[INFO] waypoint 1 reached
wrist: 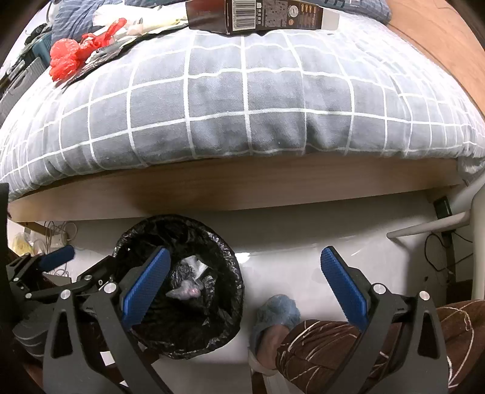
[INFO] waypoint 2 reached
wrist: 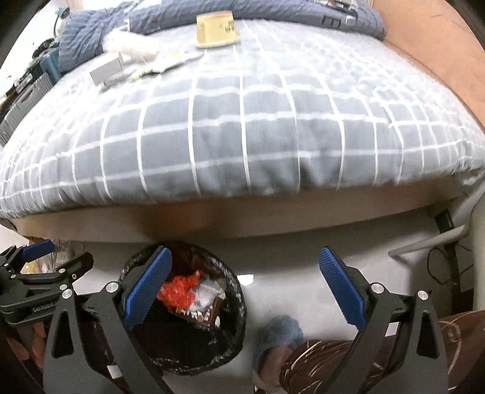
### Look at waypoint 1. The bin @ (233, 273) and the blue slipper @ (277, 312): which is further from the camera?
Given the bin @ (233, 273) and the blue slipper @ (277, 312), the farther one from the lens is the blue slipper.

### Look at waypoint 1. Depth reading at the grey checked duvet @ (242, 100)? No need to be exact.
The distance between the lens and the grey checked duvet @ (242, 100) is 13 cm.

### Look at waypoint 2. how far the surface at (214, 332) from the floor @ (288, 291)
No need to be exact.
The Euclidean distance from the surface at (214, 332) to the floor @ (288, 291) measures 27 cm.

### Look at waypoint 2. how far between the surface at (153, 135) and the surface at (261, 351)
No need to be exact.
The distance of the surface at (153, 135) from the surface at (261, 351) is about 53 cm.

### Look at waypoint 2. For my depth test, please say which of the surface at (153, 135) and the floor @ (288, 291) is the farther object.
Of the surface at (153, 135) and the floor @ (288, 291), the more remote from the camera is the floor @ (288, 291).

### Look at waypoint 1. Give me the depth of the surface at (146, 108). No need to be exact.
From the lens, the surface at (146, 108) is about 12 cm away.

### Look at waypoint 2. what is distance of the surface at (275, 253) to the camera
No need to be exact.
From the lens, the surface at (275, 253) is about 58 cm away.

